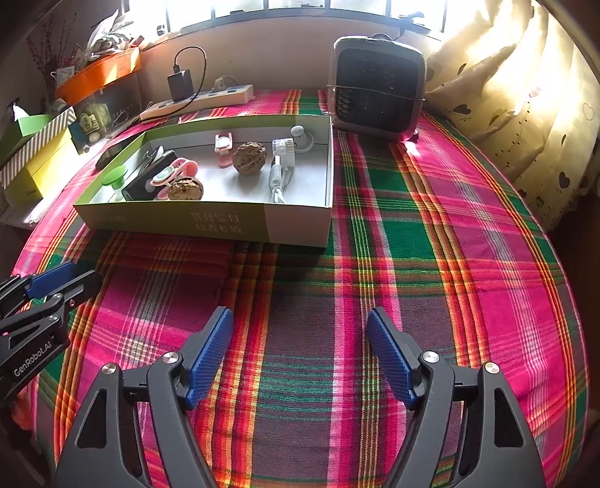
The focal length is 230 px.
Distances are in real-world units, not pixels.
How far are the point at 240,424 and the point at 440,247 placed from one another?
0.174 m

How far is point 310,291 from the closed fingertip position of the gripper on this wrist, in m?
0.015

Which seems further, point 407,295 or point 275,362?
point 407,295

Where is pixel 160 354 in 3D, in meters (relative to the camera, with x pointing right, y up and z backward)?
(-0.080, -0.059, -0.105)

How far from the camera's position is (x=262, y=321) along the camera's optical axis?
0.121 meters

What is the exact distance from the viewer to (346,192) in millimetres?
188

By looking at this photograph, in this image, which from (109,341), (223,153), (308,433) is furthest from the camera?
(223,153)

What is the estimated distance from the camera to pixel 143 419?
0.080 m

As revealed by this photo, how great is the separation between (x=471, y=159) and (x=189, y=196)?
1.220 feet

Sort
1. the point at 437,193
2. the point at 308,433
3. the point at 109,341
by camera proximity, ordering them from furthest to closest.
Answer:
the point at 437,193 → the point at 109,341 → the point at 308,433

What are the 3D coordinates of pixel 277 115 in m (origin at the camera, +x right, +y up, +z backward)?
(-0.023, 0.143, -0.214)

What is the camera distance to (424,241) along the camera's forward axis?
155 millimetres

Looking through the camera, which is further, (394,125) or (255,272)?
(394,125)

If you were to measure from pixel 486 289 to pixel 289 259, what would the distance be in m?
0.148

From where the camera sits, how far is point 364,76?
0.647 feet

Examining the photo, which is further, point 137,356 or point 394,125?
point 394,125

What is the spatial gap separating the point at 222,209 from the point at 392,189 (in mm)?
148

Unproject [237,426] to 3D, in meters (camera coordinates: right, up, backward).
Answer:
(-0.030, -0.085, -0.086)

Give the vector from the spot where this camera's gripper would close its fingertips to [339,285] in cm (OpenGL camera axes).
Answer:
(2.3, 1.6, -0.6)

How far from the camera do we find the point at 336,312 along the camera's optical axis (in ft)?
0.408

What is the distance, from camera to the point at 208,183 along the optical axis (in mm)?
196

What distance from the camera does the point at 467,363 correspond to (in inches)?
3.90

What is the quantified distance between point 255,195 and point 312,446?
17.7cm

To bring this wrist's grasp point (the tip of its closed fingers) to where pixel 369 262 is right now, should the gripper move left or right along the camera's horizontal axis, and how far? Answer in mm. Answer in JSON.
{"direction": "right", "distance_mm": 44}

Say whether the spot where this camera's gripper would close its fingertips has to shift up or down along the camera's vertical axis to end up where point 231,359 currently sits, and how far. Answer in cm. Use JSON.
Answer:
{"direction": "down", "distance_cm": 2.0}

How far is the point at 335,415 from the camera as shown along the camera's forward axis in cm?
9.0

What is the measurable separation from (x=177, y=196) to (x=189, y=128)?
0.131 m
